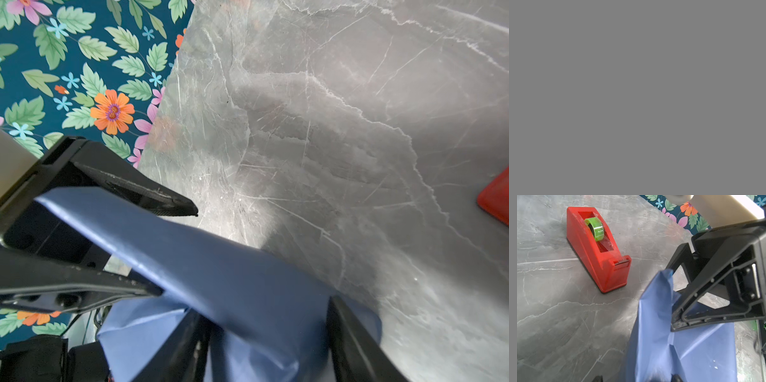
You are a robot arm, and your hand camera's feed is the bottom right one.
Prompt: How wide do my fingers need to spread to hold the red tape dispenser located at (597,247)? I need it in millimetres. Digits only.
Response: 78

